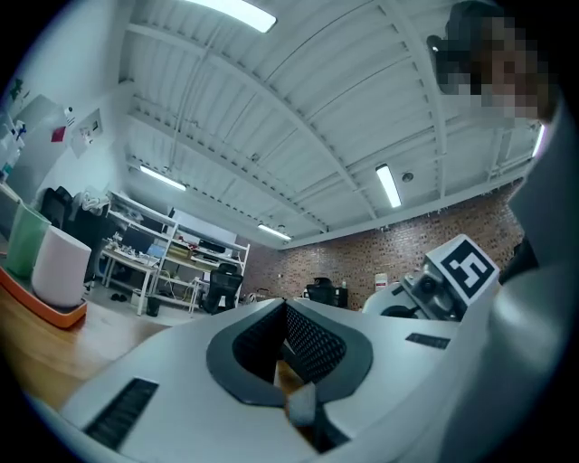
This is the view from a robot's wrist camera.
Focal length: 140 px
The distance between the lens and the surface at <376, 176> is 2.3 meters.
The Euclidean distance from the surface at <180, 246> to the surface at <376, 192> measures 4.5 meters.
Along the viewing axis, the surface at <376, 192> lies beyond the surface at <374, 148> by 0.8 meters.
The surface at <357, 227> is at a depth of 3.6 meters.
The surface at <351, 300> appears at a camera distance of 3.0 meters.
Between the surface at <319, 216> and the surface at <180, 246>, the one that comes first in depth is the surface at <180, 246>.
